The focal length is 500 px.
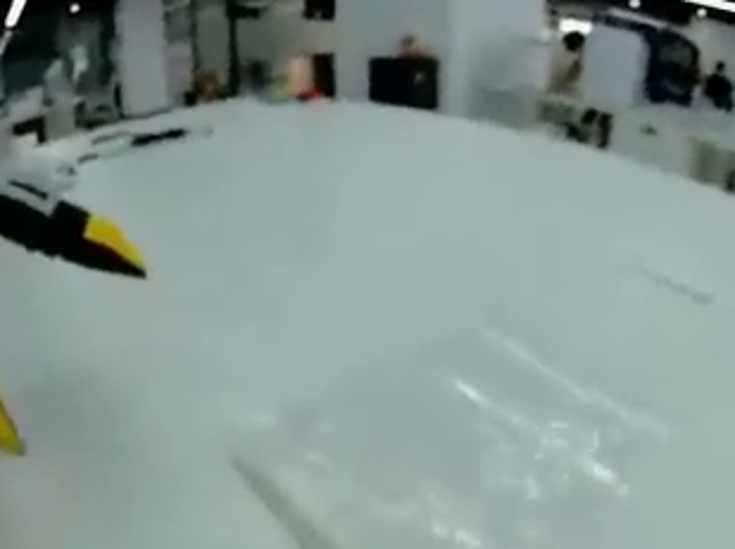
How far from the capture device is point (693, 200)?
0.671 m

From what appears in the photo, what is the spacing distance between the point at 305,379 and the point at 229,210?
0.687ft

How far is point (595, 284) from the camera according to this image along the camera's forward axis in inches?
15.51

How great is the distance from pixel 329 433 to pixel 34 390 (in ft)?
0.543

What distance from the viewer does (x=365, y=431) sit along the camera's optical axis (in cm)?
24.0

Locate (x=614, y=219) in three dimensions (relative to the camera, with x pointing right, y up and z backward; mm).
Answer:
(282, 68, -527)

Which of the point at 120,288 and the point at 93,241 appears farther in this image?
the point at 120,288

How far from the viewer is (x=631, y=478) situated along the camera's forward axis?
227 mm

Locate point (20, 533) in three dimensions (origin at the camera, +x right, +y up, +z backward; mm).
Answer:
(-152, -108, -158)

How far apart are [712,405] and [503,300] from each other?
0.173 metres

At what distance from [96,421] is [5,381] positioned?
0.234 feet

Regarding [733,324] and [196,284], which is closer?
[196,284]

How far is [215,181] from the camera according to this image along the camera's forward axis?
468mm

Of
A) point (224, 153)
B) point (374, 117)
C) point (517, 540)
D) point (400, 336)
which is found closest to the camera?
point (517, 540)

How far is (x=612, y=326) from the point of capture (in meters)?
0.343

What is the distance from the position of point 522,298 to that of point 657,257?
0.217 metres

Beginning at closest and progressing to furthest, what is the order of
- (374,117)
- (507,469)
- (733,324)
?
1. (507,469)
2. (733,324)
3. (374,117)

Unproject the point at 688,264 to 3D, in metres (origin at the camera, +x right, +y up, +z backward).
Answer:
(0.344, 0.018, -0.462)

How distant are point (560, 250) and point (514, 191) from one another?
0.128 meters

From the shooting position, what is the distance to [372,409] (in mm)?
252

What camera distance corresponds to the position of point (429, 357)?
0.958ft

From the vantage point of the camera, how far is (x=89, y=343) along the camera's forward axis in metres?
0.264
